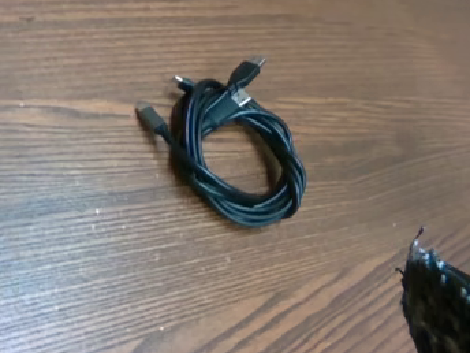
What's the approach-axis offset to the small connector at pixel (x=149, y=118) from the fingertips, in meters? About 0.232 m
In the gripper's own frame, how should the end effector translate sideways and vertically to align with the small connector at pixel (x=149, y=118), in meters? Left by 0.034 m, then down by 0.079 m
